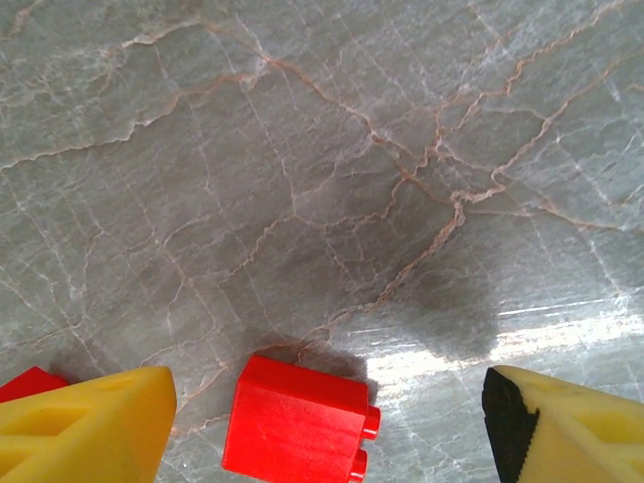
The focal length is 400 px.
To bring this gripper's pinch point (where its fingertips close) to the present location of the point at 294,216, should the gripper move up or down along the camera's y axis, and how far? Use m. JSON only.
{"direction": "up", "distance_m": 0.042}

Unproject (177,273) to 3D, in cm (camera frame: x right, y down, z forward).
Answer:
(-4.4, 1.0, 12.4)

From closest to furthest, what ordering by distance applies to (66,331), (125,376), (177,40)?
(125,376)
(177,40)
(66,331)

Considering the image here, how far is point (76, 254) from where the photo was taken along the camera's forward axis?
127mm

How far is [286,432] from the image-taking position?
0.372 ft

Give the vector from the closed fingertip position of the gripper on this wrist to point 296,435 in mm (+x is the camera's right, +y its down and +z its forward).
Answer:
(-7, 21, 20)

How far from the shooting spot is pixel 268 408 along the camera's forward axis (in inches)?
4.43

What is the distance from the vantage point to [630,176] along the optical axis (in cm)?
10.3

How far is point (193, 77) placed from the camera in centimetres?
11.1

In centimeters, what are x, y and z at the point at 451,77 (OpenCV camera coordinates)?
(3.5, -4.3, 10.3)

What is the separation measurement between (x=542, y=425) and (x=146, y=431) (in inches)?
3.09

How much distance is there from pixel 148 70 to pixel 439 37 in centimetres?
8.0

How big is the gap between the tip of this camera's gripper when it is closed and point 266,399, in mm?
26

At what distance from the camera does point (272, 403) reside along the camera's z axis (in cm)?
11.2

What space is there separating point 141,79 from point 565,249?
0.422 feet

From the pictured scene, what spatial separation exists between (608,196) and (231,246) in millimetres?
106

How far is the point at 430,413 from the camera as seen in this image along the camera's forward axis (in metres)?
0.124

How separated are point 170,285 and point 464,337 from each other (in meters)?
0.092

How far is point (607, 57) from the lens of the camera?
0.322ft

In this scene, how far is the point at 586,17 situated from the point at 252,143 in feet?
0.297

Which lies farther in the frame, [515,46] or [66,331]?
[66,331]

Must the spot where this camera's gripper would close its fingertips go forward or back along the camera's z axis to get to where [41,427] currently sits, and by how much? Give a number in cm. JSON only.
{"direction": "back", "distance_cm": 2.0}

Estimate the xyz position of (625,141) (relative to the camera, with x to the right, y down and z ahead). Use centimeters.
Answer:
(8.0, -2.6, 10.2)

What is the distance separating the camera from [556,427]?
0.064 m

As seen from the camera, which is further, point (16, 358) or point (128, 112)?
point (16, 358)

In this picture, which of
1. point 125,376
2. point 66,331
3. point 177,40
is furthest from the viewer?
point 66,331

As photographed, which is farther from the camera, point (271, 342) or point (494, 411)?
point (271, 342)
